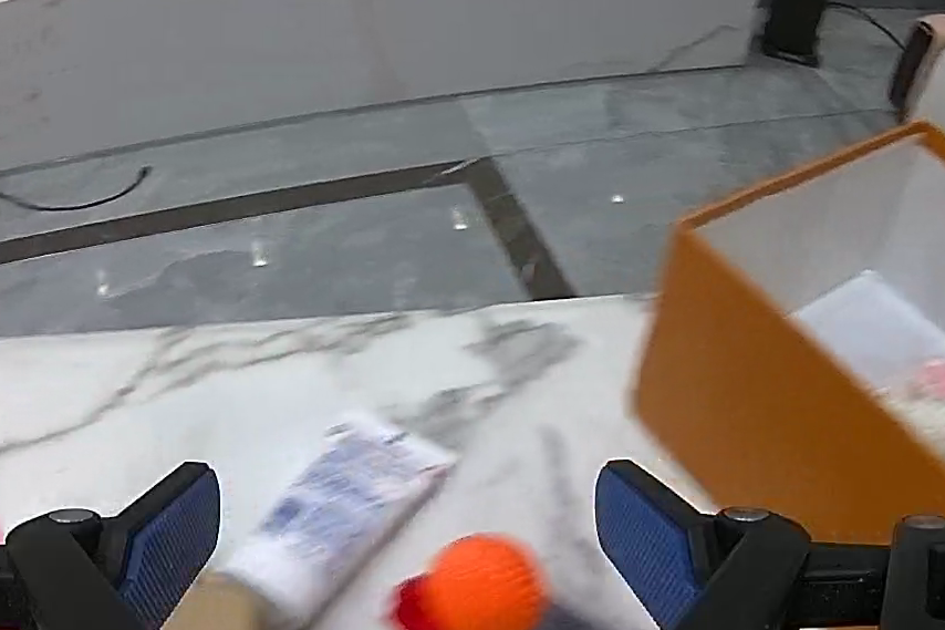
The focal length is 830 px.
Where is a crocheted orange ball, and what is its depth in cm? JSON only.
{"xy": [480, 586], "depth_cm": 26.9}
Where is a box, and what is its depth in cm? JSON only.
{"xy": [776, 421], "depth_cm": 30.1}
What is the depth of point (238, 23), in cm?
124.1
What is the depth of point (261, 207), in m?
1.20
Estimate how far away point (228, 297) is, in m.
1.06
